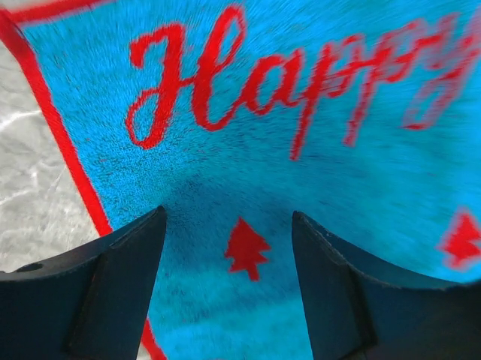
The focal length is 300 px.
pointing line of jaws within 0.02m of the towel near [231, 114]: no
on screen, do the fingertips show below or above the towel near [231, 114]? below
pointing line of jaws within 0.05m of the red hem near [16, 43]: no
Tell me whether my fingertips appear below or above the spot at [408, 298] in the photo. above
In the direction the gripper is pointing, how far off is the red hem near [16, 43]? approximately 0.047m
